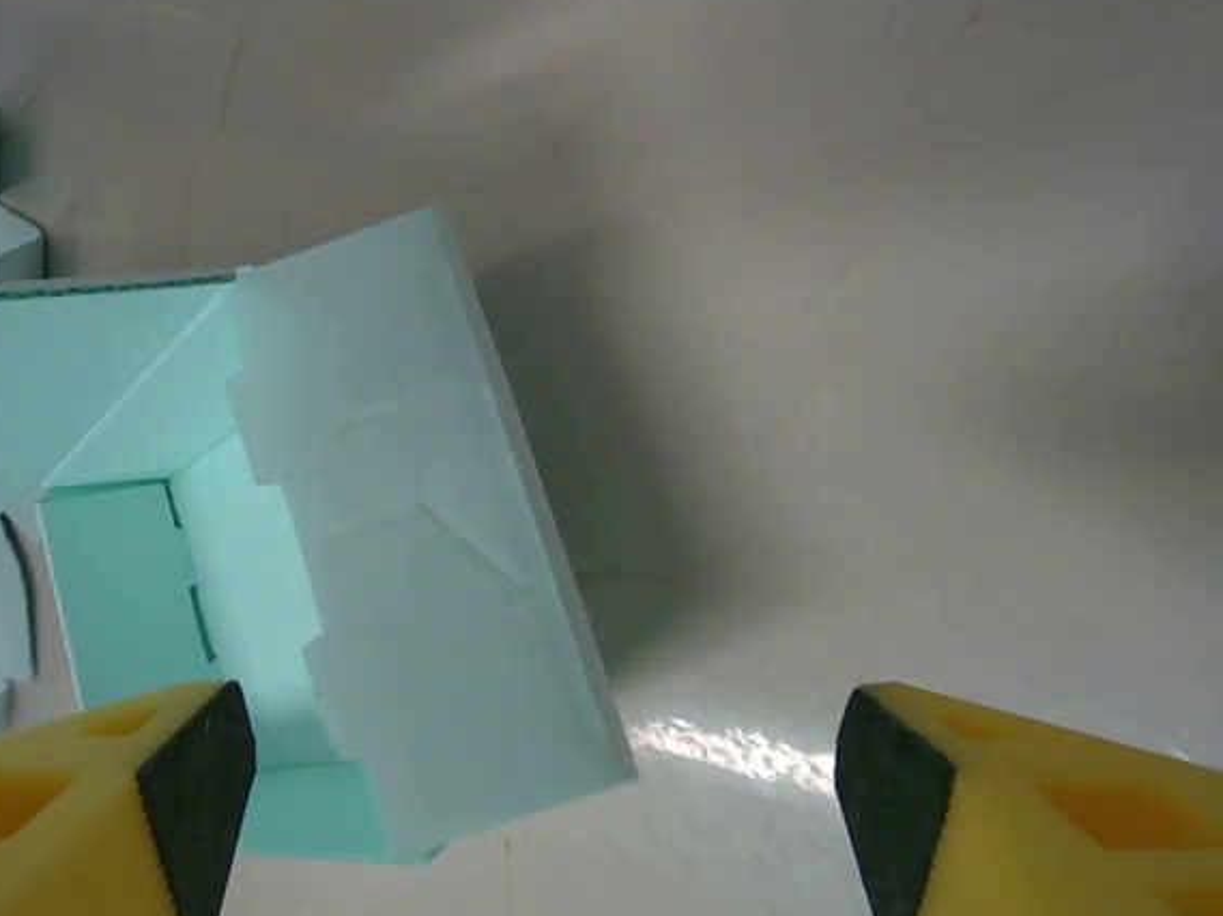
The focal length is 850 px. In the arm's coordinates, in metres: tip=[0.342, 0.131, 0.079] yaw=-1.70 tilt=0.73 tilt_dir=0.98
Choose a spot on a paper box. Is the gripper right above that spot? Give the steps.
Paper box: at (385, 573)
Going straight down, the gripper lands at: (783, 567)
Gap right in the image ≈ -0.047 m
Gap up in the image ≈ 0.002 m
Image right, in the arm's axes = (cos(yaw), sin(yaw)) = (cos(-1.70), sin(-1.70)) = (-0.129, -0.992)
Image up, in the arm's axes = (-sin(yaw), cos(yaw)) = (0.992, -0.129)
Move = gap right * image right + gap up * image up = -0.047 * (-0.129, -0.992) + 0.002 * (0.992, -0.129) = (0.008, 0.046) m
Goal = tip + move = (0.342, 0.131) + (0.008, 0.046) = (0.350, 0.177) m
Length of the move = sqrt(0.008^2 + 0.046^2) = 0.047 m
Lined up (within 0.02 m)? 0.047 >= 0.02, so no
